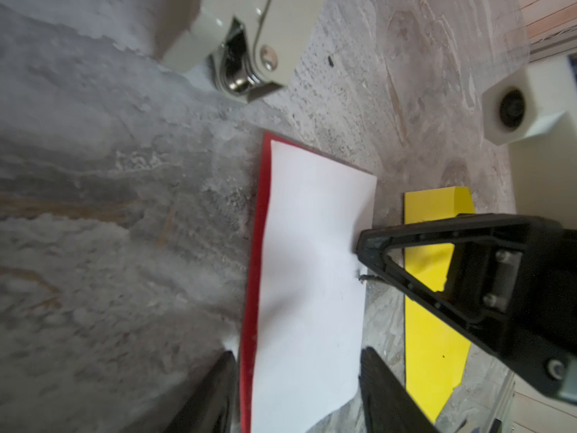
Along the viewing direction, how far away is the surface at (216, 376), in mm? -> 78
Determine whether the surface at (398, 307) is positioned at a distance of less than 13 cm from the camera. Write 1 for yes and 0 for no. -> 0
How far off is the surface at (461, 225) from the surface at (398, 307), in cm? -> 9.0
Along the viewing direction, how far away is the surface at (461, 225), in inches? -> 4.7
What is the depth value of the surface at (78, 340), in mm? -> 69
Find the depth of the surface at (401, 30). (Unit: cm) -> 17.3
